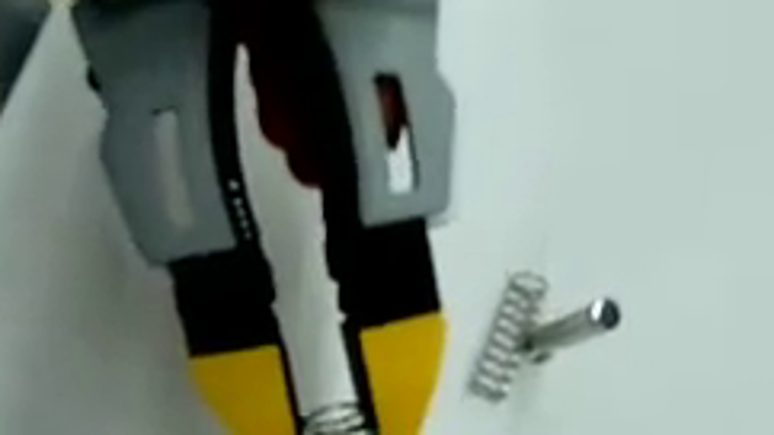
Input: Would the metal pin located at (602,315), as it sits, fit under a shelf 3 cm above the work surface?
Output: no
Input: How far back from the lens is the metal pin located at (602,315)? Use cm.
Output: 20.9 cm
